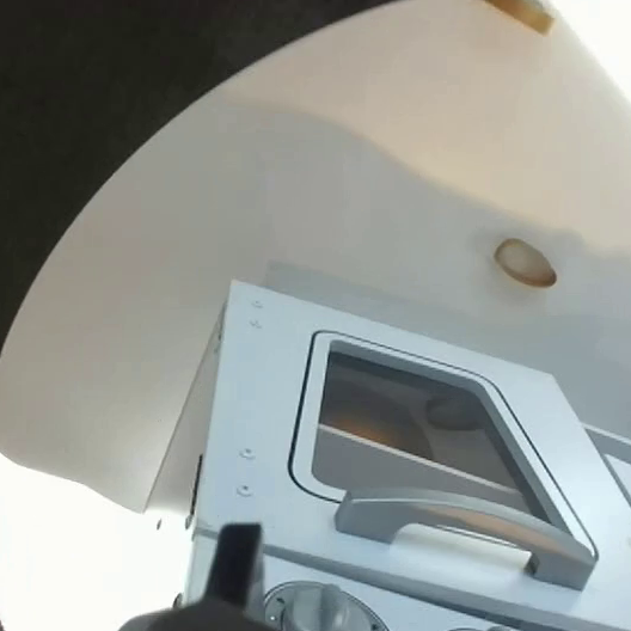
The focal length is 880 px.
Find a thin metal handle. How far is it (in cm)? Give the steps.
Pixel: (377, 510)
Opposite edges: (343, 499), (595, 560)
Size in pixels = sqrt((595 - 343)^2 + (560 - 499)^2) = 259 px
Actual size ≈ 12.5 cm
Depth = focal length * actual size / size in pixels = 880 * 12.5 / 259 = 42.5 cm
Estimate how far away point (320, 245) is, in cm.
66.6
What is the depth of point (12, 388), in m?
0.713
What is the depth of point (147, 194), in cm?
64.1
